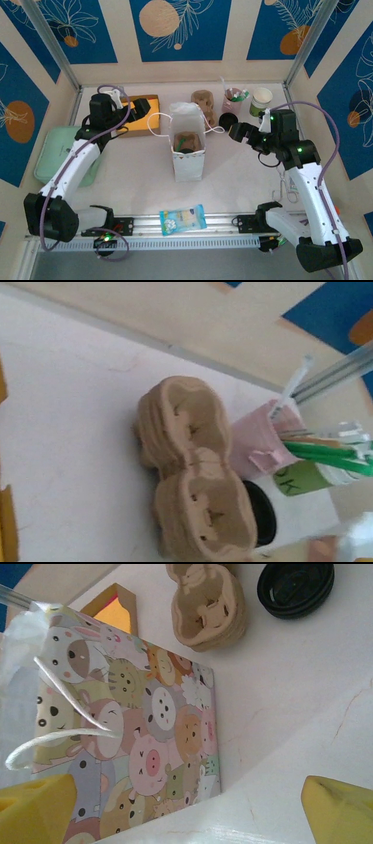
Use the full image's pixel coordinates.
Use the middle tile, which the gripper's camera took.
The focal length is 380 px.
Query: how far is the brown pulp carrier at [193, 471] from the pink cup at [263, 433] in real life
(in millimetres)
Result: 134 mm
Query: Say the depth of the spot at pixel [166, 560]. (in millimetres)
Result: 427 mm
Query: Is the spot at pixel [118, 545] more than 900 mm from where the picture was taken?
Result: Nope
